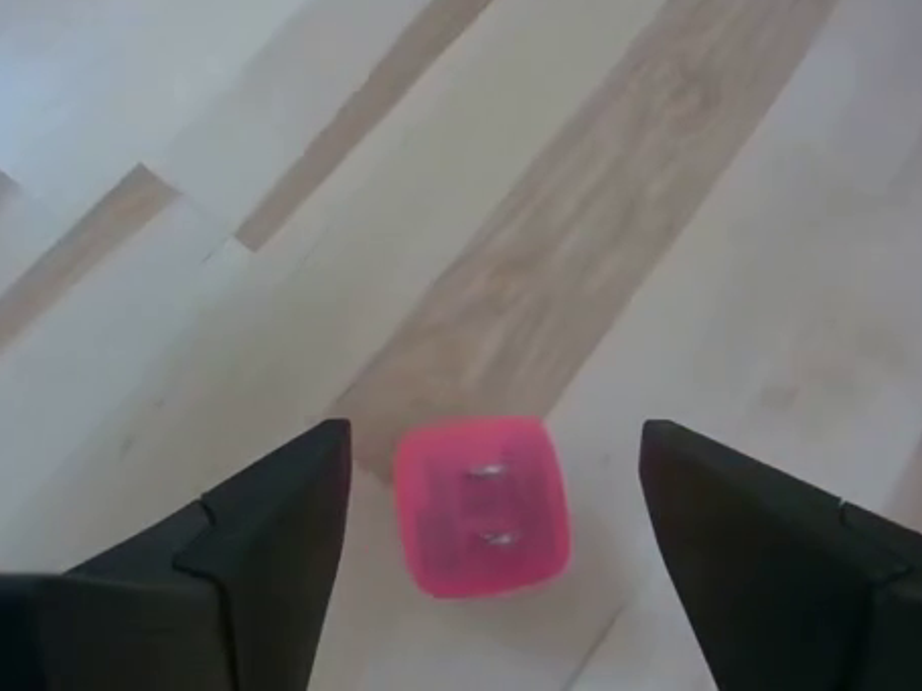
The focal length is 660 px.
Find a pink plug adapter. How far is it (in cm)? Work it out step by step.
Location: (477, 467)
Endpoints: (468, 420), (495, 592)
Apparent size = √((495 − 468)² + (592 − 420)²) = 174 px
Physical size ≈ 3.4 cm
Depth = focal length × physical size ÷ apparent size = 660 × 3.4 ÷ 174 = 12.9 cm
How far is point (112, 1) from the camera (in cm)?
19.9
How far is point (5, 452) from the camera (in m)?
0.163
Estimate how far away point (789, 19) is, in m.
0.216
